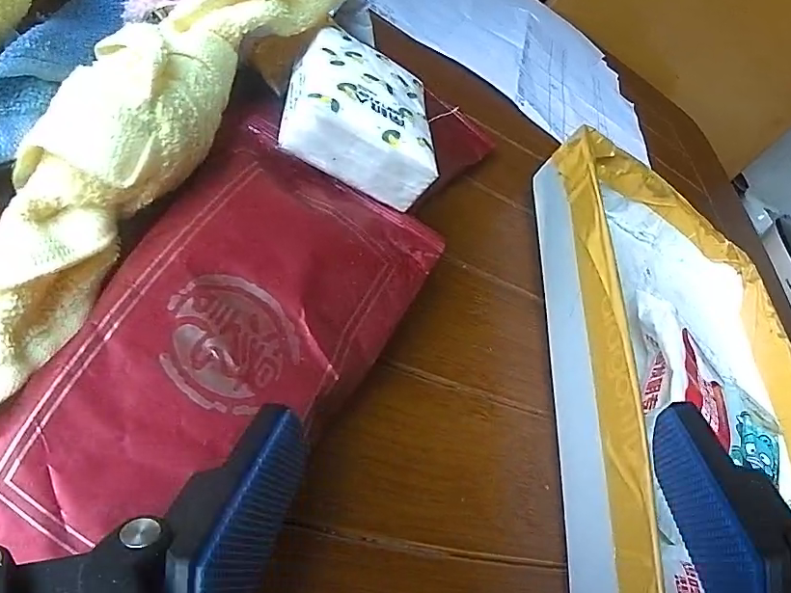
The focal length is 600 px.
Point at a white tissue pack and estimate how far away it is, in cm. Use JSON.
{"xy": [363, 124], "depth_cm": 18.8}
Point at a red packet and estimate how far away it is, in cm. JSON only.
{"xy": [189, 356], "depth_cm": 13.1}
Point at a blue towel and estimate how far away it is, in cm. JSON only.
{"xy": [25, 67], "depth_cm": 13.5}
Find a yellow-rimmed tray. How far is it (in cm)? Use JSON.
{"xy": [565, 356], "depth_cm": 24.3}
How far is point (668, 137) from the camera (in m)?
0.623
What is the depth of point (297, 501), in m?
0.151
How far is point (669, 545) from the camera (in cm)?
22.2
